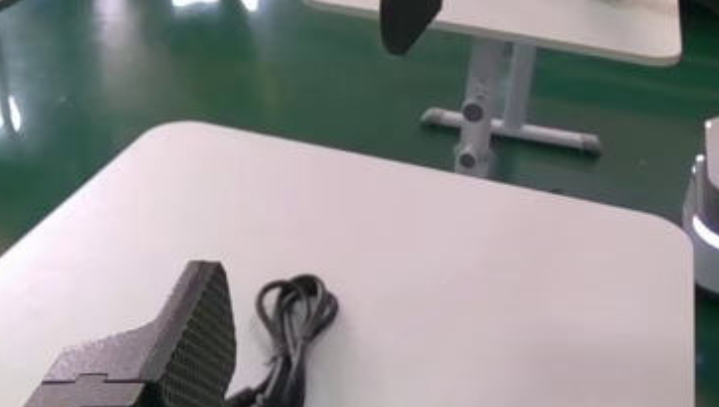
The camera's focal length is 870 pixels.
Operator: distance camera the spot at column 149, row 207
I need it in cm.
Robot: 84.3
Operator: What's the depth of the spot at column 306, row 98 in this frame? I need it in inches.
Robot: 104.2
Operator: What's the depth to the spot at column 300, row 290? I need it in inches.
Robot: 28.9
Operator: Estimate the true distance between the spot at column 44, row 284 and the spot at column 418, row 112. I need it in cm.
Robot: 195.0
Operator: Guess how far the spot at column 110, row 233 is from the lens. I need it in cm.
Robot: 80.8
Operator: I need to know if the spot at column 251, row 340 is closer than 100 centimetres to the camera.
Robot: yes
